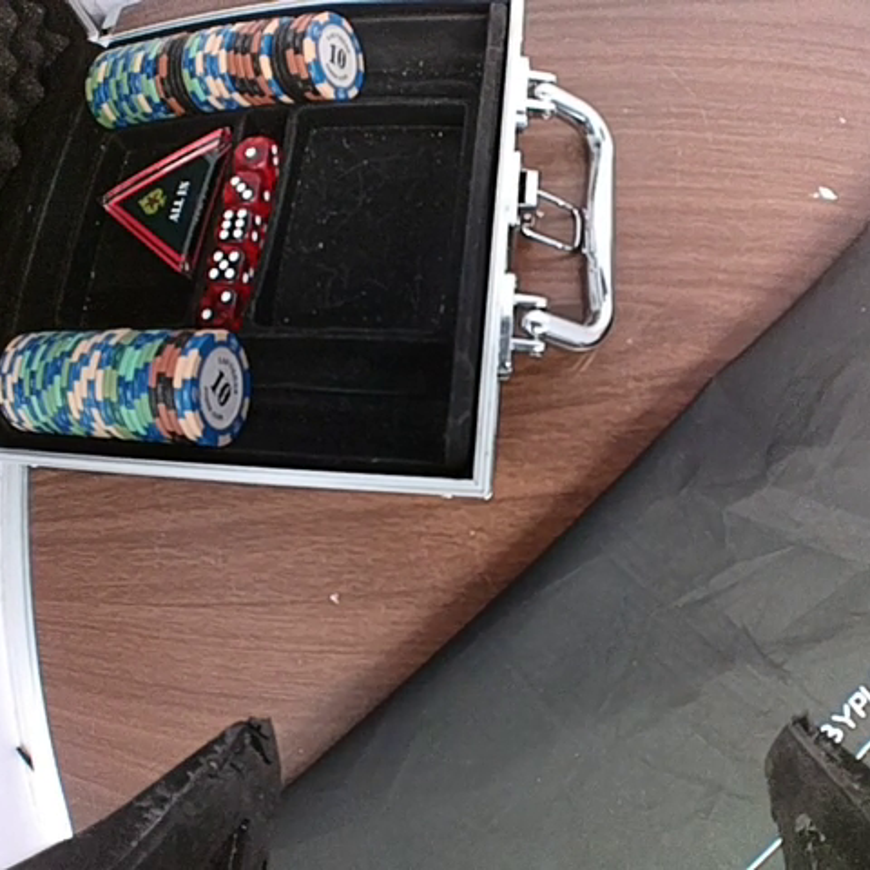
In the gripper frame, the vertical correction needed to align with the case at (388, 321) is 1.6in up.
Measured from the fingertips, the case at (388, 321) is 6.3in away.
